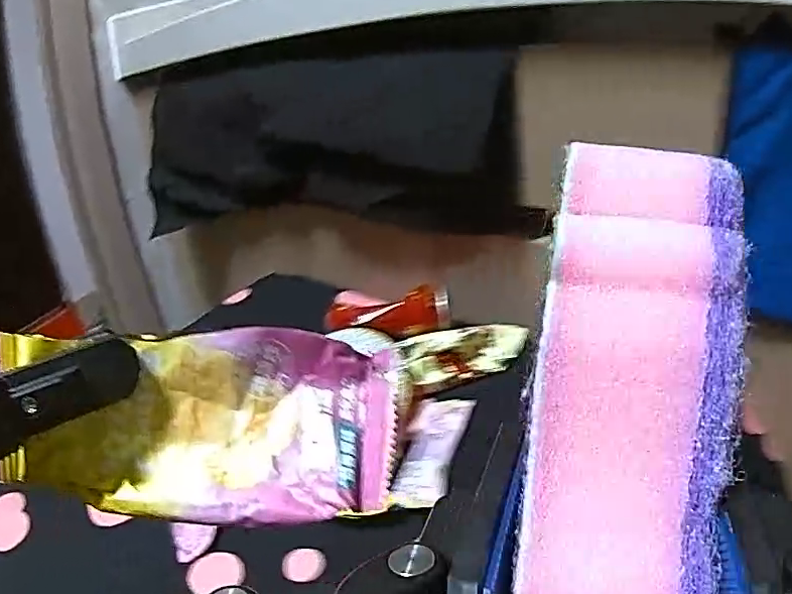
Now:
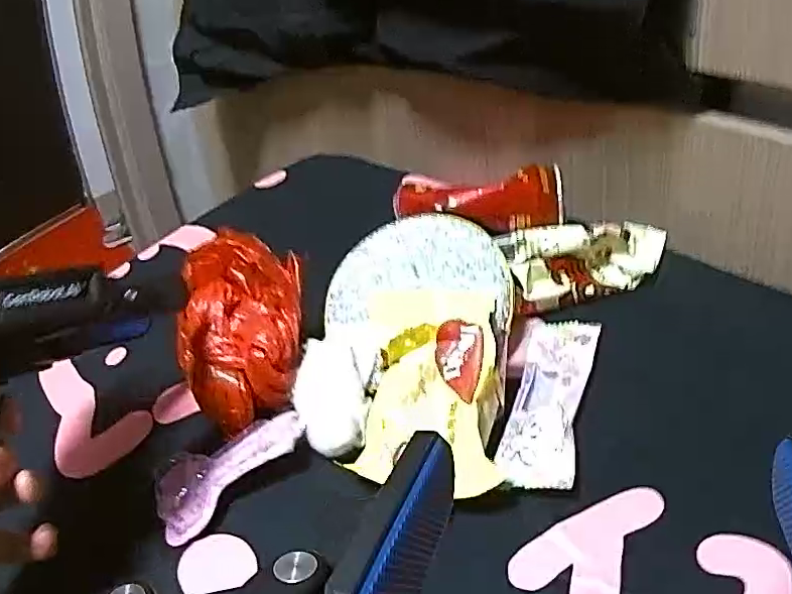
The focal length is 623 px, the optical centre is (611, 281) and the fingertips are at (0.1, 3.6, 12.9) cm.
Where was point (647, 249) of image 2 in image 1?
[510, 342]
